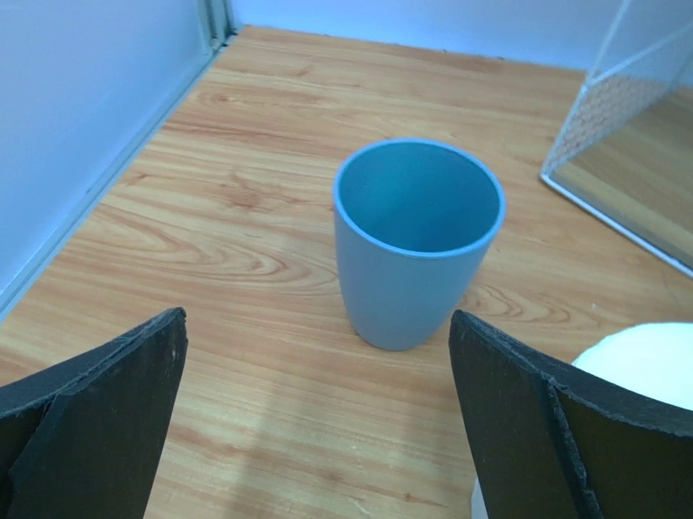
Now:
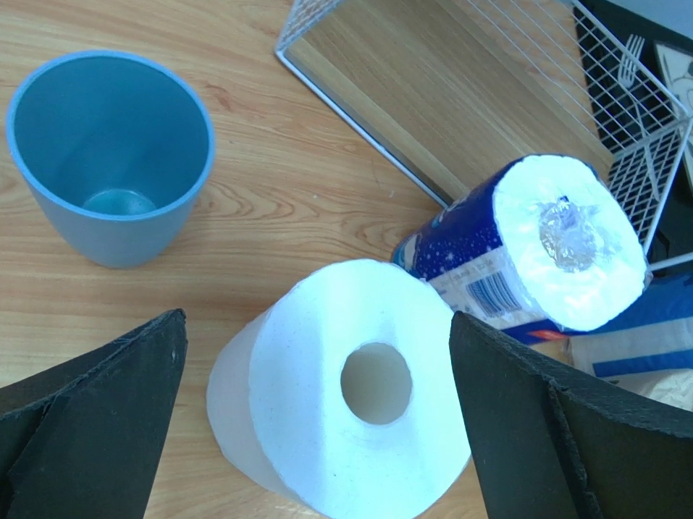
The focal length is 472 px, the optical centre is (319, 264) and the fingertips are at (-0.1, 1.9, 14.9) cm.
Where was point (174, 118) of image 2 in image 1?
[467, 191]
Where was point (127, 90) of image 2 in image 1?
[428, 169]
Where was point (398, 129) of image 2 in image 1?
out of view
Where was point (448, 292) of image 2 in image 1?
out of view
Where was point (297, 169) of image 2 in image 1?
[572, 278]
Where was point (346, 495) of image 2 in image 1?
out of view
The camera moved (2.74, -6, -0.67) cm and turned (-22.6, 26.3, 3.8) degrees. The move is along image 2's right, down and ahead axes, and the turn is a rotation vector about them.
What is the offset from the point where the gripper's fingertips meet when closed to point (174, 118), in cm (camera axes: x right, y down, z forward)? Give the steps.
Same point in image 1: (467, 191)
Lens distortion: small
With the camera's turn undone = (467, 191) rotated by (22.6, -26.3, -3.8) degrees = (235, -24)
Shift in y = -24 - 118 = -142 px
Pixels from centre = -24 - 264 = -288 px
Depth = (focal length · move down - pixels from centre · move ahead) / shift = (472 · (-6) - (-288) · (-0.67)) / (-142) = (-2832 - 192.96) / (-142) = -3024.96 / (-142) = 21.3 cm
Right of the camera = (x - centre x) · depth / focal length = (174 - 319) · 21.3 / 472 = -6.5 cm
Down from the camera = (y - centre y) · depth / focal length = (118 - 264) · 21.3 / 472 = -6.6 cm
From the fingertips = (right, down, depth) - fingertips = (-6.5, -6.6, 21.3) - (-0.1, 1.9, 14.9) = (-6.4, -8.5, 6.4) cm
Between the fingers? no
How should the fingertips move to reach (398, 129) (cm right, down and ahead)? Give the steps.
Same point in image 1: out of view, so can't triangulate
Estimated depth ≈ 36.9 cm
Right of the camera = (x - centre x) · depth / focal length = (398 - 319) · 36.9 / 472 = 6.2 cm
Down from the camera = (y - centre y) · depth / focal length = (129 - 264) · 36.9 / 472 = -10.6 cm
From the fingertips = (right, down, depth) - fingertips = (6.2, -10.6, 36.9) - (-0.1, 1.9, 14.9) = (6.3, -12.5, 22.0) cm
Between the fingers? no
